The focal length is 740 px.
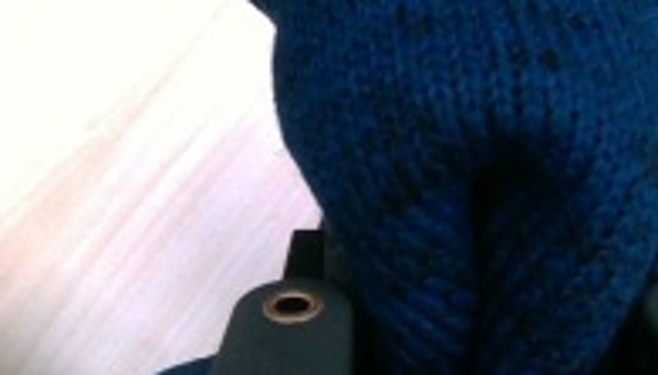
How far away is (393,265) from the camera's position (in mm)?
75

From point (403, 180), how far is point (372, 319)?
16 mm

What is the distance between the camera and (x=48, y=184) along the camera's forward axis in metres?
0.40

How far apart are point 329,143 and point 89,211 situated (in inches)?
13.38

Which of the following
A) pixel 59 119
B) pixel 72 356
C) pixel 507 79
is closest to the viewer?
pixel 507 79

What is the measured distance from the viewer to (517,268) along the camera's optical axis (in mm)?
73

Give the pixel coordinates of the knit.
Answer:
(484, 45)

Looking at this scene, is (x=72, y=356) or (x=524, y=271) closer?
(x=524, y=271)

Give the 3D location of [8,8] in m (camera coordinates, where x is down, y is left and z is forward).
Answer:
(-0.104, 0.184, 0.433)

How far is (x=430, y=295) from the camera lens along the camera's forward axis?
2.96 inches

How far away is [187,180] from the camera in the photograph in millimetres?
392

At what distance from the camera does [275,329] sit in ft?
0.24

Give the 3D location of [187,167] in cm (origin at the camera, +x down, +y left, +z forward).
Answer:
(-1.1, 7.4, 39.4)

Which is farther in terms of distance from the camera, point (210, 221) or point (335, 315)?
point (210, 221)

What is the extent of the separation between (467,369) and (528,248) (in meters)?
0.01

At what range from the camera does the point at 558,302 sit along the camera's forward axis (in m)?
0.07

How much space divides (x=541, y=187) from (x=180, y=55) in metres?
0.37

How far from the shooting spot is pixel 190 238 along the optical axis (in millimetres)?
382
